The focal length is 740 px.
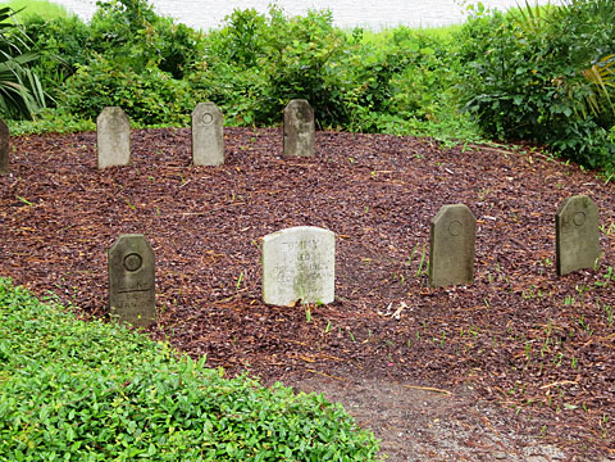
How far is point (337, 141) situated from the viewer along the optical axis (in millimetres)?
10383

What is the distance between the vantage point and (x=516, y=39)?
10.4 meters

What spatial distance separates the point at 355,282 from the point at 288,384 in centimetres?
176

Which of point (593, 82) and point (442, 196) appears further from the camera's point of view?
point (593, 82)

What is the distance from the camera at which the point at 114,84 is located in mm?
11937

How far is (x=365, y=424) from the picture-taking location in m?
4.19

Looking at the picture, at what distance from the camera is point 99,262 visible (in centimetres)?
647

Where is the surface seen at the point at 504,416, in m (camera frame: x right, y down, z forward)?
(1.16, 1.09, 4.36)

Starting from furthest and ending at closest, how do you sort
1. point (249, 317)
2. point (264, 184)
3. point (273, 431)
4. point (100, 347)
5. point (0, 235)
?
point (264, 184)
point (0, 235)
point (249, 317)
point (100, 347)
point (273, 431)

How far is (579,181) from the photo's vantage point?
30.4ft

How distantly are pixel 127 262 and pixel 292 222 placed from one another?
8.47 ft

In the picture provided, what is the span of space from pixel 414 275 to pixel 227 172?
3378mm

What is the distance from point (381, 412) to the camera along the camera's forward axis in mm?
4348

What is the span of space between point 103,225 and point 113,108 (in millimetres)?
1991

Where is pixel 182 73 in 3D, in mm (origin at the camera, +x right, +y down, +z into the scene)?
(-2380, -2990, 14094)

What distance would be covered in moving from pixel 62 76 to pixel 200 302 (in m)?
10.2

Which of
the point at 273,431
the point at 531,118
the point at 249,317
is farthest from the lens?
the point at 531,118

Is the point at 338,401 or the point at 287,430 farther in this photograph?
the point at 338,401

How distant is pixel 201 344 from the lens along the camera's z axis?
5105 mm

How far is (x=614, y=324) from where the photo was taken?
5574 mm

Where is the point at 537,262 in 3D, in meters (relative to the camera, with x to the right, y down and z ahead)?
(2.06, 0.28, 6.63)

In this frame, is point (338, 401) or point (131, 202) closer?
point (338, 401)

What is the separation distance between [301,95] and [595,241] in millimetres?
5998
